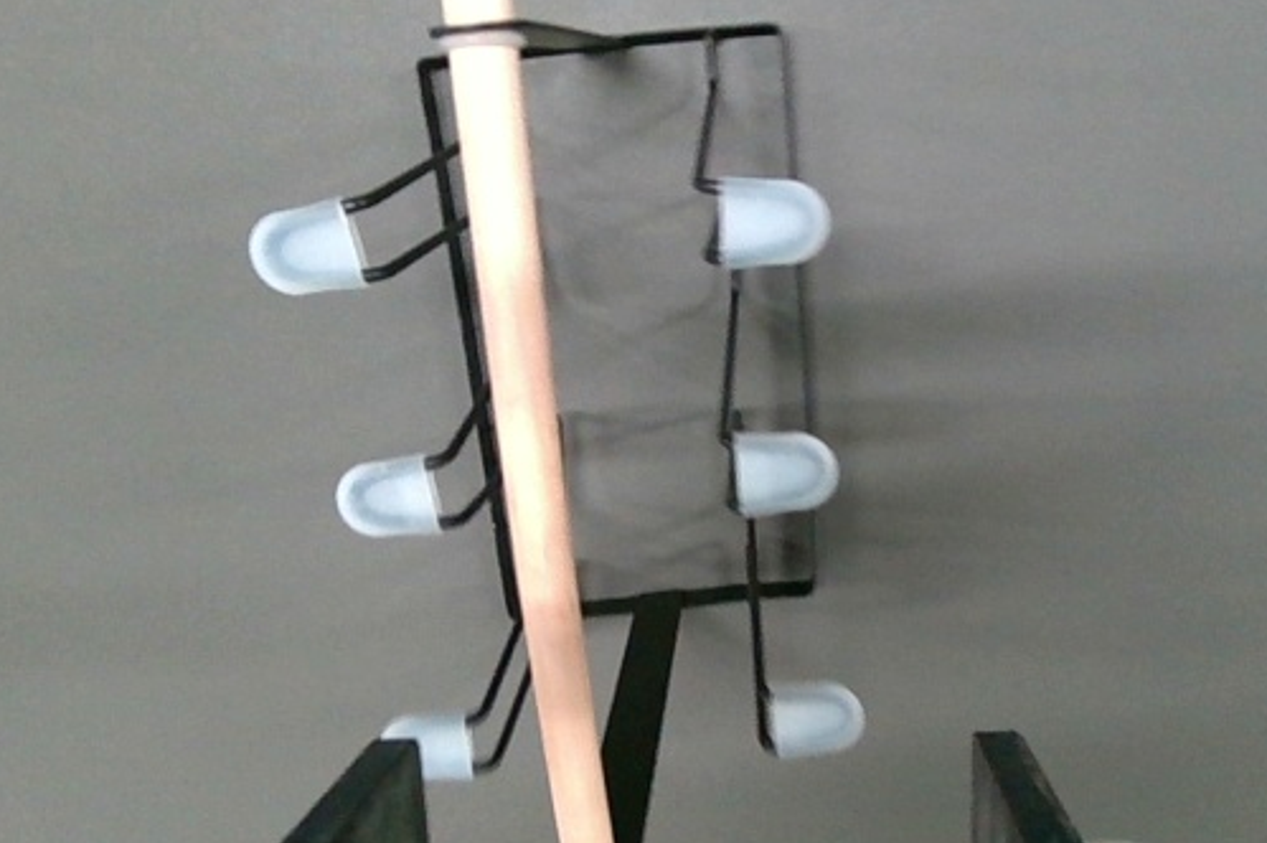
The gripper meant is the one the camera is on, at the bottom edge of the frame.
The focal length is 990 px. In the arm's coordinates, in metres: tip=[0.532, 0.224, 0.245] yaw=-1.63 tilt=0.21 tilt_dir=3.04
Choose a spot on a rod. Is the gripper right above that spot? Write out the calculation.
Rod: pixel (531, 448)
Spot straight below the gripper: (742, 411)
Gap right in the picture ≈ -0.041 m
Gap up in the picture ≈ 0.042 m (measured in the arm's xy plane; from this camera angle, the point appears below the landing spot)
Picture right, in the arm's axes = (cos(yaw), sin(yaw)) = (cos(-1.63), sin(-1.63)) = (-0.059, -0.998)
Picture up, in the arm's axes = (-sin(yaw), cos(yaw)) = (0.998, -0.059)
Move = gap right × picture right + gap up × picture up = -0.041 × (-0.059, -0.998) + 0.042 × (0.998, -0.059) = (0.044, 0.038) m
Target = tip + move = (0.532, 0.224) + (0.044, 0.038) = (0.576, 0.262) m
Length of the move = √(0.044² + 0.038²) = 0.058 m
Lined up (within 0.02 m)? 0.058 ≥ 0.02, so no
